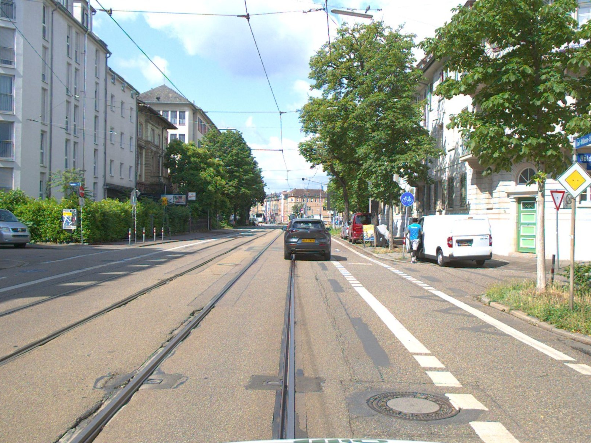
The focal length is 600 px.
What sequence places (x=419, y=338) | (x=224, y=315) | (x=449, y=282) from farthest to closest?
(x=449, y=282) > (x=224, y=315) > (x=419, y=338)

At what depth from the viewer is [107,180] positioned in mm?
54011

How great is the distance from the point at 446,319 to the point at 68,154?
41.2 metres

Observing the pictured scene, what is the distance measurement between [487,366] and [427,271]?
12111 millimetres

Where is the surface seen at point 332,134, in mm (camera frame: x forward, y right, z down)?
(33729, 2114, -4684)

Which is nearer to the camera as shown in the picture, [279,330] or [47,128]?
[279,330]

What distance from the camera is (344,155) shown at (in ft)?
120

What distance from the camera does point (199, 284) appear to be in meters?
13.8

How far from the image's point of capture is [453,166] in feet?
110

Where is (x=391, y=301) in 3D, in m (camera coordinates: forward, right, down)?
(11.23, 1.82, 1.44)

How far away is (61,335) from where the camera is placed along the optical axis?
761 cm

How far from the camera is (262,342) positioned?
7431mm

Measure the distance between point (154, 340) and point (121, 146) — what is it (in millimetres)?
54293

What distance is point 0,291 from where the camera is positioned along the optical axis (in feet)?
41.0

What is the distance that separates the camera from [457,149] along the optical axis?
107 ft

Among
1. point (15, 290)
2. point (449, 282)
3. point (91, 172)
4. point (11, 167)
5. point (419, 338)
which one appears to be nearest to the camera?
point (419, 338)

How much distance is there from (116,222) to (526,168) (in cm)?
2220

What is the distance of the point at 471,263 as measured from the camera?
23.0 metres

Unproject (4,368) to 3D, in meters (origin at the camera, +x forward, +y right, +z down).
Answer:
(6.06, -2.92, 1.41)

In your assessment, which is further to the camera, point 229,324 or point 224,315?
point 224,315

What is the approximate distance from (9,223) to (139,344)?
25.6m

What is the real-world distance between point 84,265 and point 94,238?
14.0 m
